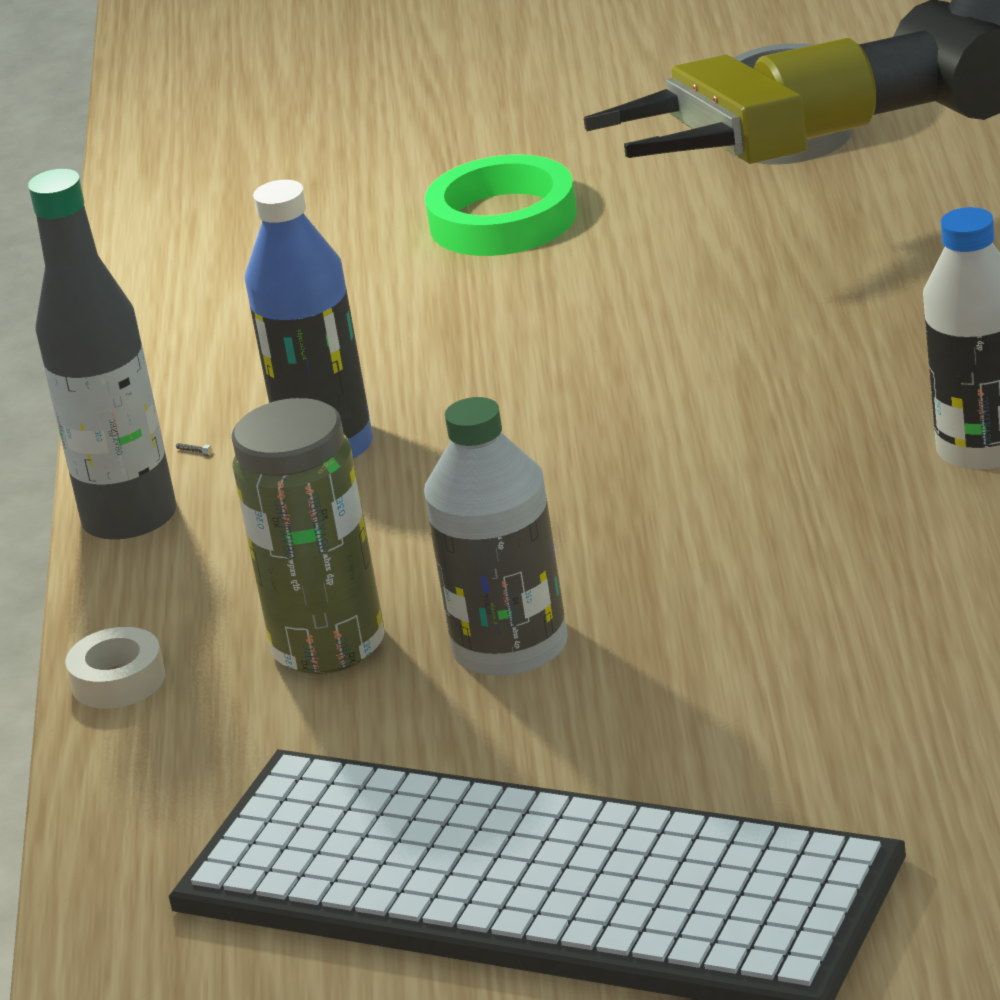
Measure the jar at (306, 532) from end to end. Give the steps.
Actual size ≈ 15.8 cm
Edge pixels: (280, 400), (334, 671)
Apparent size = √((334 - 280)² + (671 - 400)²) = 276 px
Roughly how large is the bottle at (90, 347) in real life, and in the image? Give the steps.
Actual size ≈ 23.6 cm
Edge pixels: (51, 170), (133, 536)
Apparent size = √((133 - 51)² + (536 - 170)²) = 375 px
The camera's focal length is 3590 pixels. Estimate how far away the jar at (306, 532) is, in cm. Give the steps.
Depth = focal length · actual size / apparent size = 3590 · 15.8 / 276 = 205.5 cm
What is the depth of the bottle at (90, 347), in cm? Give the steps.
Depth = focal length · actual size / apparent size = 3590 · 23.6 / 375 = 225.9 cm
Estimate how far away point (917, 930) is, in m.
1.774
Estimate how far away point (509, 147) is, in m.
2.571
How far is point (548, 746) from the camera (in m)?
1.947
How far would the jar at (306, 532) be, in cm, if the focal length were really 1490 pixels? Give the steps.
Depth = focal length · actual size / apparent size = 1490 · 15.8 / 276 = 85.3 cm
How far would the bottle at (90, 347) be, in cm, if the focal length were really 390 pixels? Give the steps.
Depth = focal length · actual size / apparent size = 390 · 23.6 / 375 = 24.5 cm
